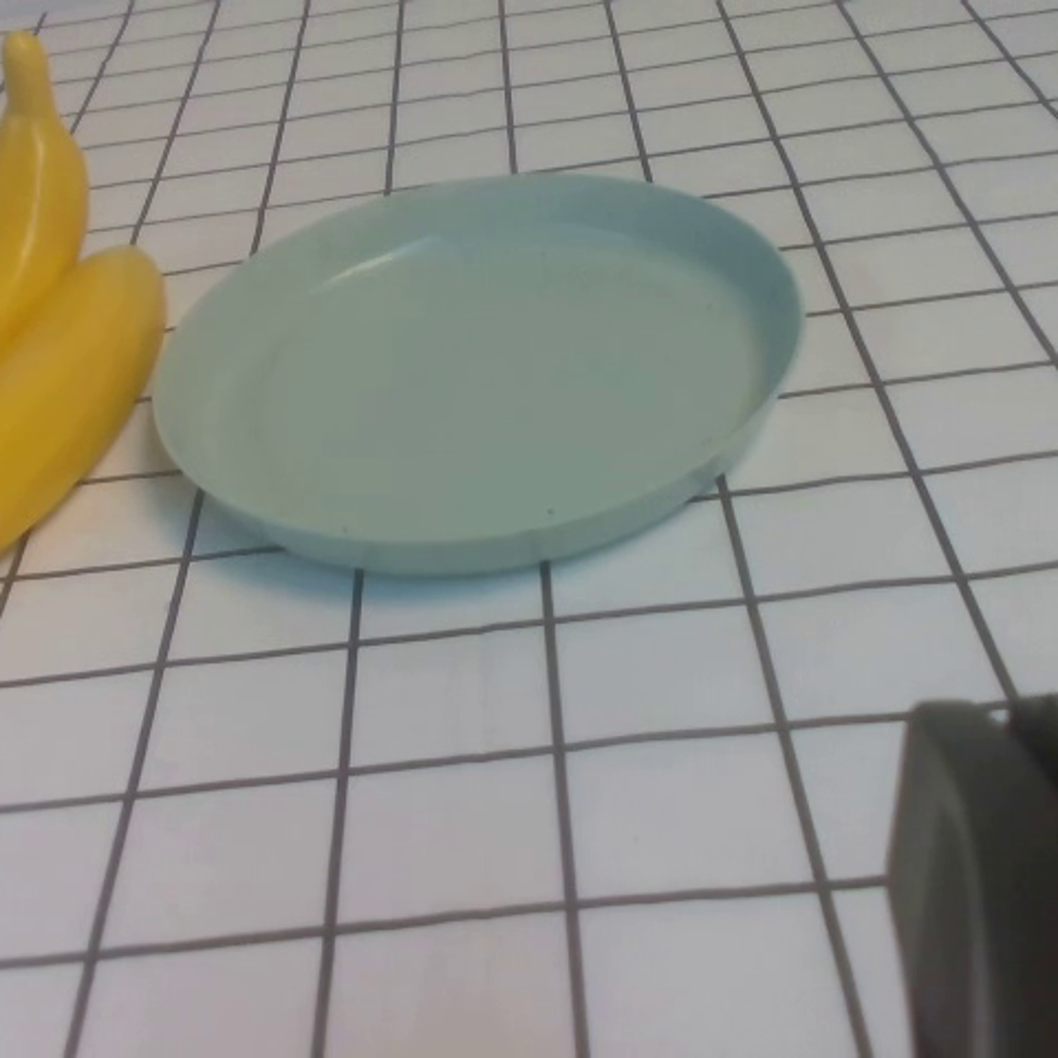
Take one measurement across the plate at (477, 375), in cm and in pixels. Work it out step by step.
True size ~ 18.4 cm
Opposite edges: (161, 434), (800, 317)
Size in the image = sqrt((800 - 161)**2 + (434 - 317)**2) = 650 px
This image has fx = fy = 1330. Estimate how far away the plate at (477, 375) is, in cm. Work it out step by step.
Depth = focal length * true size / size in the image = 1330 * 18.4 / 650 = 37.6 cm
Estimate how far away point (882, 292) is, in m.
0.41
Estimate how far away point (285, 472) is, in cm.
37.7
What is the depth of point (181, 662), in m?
0.33
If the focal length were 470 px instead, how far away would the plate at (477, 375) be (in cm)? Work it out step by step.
Depth = focal length * true size / size in the image = 470 * 18.4 / 650 = 13.3 cm
